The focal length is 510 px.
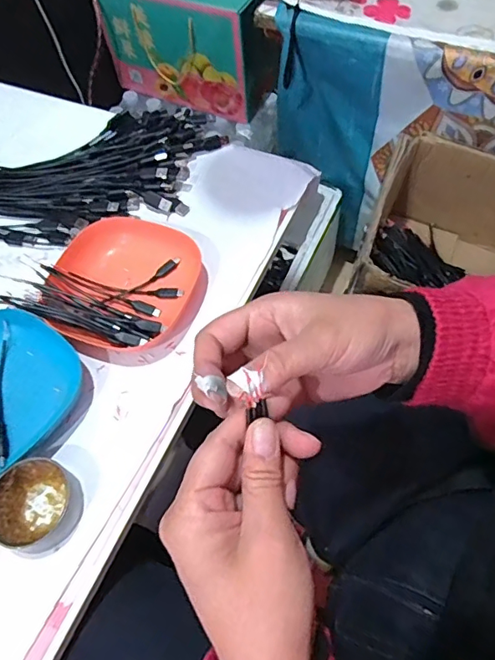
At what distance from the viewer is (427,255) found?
0.731 metres

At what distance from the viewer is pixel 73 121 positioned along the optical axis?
2.095 ft

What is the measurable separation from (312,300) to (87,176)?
38.1 centimetres

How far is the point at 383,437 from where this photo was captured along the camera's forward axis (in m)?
0.463

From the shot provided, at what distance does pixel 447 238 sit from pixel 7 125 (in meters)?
0.704

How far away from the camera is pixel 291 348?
0.275 metres

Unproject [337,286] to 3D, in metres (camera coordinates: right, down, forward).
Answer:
(0.192, -0.094, 1.073)

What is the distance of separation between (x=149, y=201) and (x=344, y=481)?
35.2 cm

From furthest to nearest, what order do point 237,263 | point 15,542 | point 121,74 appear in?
point 121,74 > point 237,263 > point 15,542

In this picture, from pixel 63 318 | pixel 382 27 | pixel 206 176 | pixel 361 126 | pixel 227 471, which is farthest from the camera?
pixel 361 126

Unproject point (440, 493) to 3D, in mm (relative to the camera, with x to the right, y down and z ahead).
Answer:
(153, 129, 410)

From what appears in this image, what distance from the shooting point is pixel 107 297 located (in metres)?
0.496

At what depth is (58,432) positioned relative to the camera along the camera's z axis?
0.437 metres

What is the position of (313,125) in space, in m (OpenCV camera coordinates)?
(0.114, -0.351, 0.846)

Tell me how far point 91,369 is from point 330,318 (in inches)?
10.48

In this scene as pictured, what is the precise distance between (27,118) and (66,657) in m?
0.602

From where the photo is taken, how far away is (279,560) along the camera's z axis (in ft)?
0.762

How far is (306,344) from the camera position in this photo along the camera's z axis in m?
0.277

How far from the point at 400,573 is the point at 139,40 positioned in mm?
1009

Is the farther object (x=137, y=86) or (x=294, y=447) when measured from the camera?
(x=137, y=86)

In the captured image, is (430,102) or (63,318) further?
(430,102)

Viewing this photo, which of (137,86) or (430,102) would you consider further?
(137,86)

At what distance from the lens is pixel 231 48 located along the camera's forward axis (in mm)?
899
